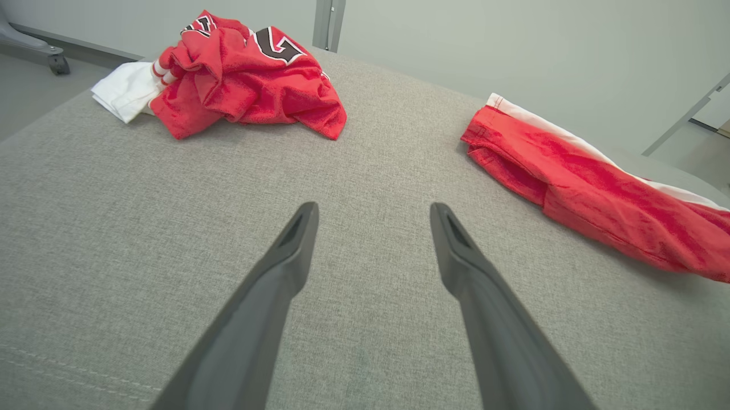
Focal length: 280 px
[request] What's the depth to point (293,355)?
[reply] about 0.162 m
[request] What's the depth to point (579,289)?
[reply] about 0.219 m
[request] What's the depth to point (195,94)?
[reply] about 0.208 m
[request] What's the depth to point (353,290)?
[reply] about 0.184 m
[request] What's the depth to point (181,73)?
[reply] about 0.212 m
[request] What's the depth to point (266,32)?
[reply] about 0.265 m
